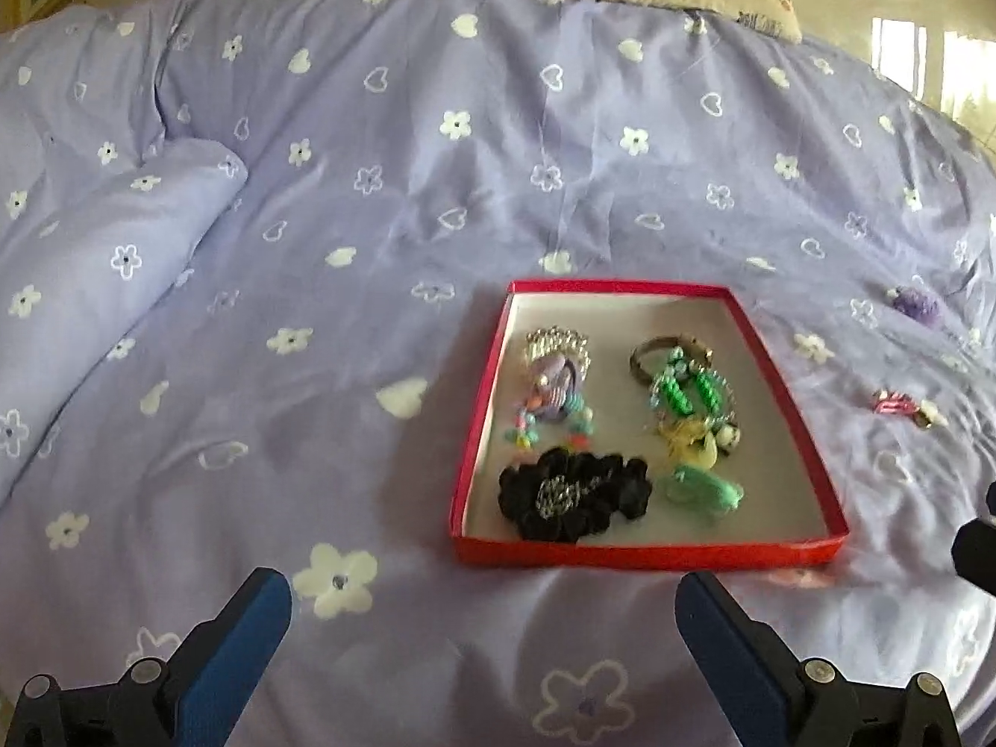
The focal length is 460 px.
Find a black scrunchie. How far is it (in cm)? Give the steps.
Location: (560, 498)
Edge pixels: (500, 491), (648, 499)
Span in the image = √((648 - 500)² + (499 - 491)²) = 148 px
True span ≈ 8.0 cm
Depth = focal length · true span / span in the image = 460 · 8.0 / 148 = 24.9 cm
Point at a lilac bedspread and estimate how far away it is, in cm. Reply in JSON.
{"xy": [220, 238], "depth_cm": 53.8}
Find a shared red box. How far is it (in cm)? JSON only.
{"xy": [812, 548], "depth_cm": 18.4}
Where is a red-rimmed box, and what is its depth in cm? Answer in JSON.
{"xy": [788, 522], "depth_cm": 22.0}
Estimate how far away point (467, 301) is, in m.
0.416
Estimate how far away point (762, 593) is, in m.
0.176
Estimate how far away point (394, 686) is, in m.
0.177
